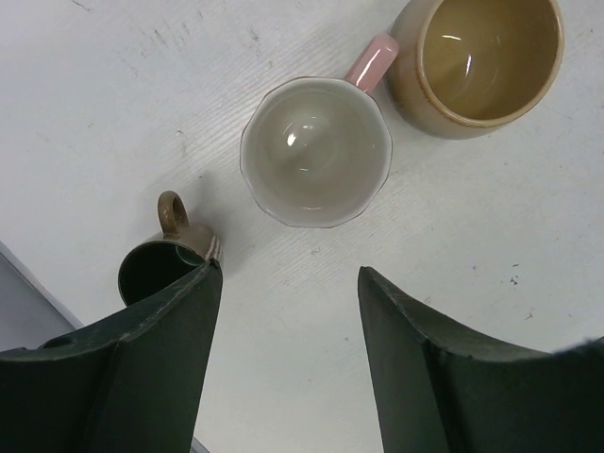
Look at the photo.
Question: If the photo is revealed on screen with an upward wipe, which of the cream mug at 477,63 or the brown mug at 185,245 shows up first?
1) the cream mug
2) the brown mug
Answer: 2)

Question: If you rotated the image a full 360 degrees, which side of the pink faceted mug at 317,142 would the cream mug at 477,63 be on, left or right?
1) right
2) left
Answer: 1)

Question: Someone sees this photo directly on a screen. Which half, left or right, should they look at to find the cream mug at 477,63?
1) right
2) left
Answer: 1)

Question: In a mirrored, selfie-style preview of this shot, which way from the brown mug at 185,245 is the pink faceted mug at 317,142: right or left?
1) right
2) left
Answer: 2)

